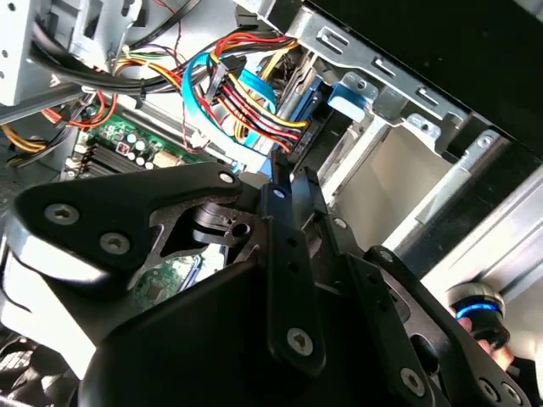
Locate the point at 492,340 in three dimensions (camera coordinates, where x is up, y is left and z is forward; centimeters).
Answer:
(-15.1, -24.1, 36.1)

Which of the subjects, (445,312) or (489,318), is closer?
(445,312)

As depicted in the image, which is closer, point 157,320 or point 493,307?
point 157,320

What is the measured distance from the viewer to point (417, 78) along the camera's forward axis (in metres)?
0.133

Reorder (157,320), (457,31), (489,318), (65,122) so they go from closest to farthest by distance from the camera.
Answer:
(157,320), (457,31), (65,122), (489,318)

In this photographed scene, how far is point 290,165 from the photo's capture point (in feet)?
0.543

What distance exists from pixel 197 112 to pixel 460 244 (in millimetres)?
139

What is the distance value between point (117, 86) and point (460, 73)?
218mm

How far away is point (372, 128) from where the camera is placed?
158 mm

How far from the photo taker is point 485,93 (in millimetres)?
129

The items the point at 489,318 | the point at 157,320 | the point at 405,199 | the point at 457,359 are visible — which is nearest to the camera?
the point at 157,320

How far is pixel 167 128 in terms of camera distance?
0.320 m

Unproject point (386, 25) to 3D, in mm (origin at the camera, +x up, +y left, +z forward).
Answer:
(64, -42, 120)

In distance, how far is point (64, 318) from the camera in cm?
6.5

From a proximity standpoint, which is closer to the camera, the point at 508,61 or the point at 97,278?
the point at 97,278

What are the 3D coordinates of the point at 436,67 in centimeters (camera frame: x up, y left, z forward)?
(5.1, -6.3, 12.6)

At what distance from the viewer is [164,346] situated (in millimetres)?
60

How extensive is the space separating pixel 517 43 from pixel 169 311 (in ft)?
0.479

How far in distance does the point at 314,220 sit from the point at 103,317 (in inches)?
3.18

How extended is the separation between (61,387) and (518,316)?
664 mm

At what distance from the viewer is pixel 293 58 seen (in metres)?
0.256

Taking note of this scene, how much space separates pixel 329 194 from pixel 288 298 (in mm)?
110

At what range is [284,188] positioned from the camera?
0.419ft
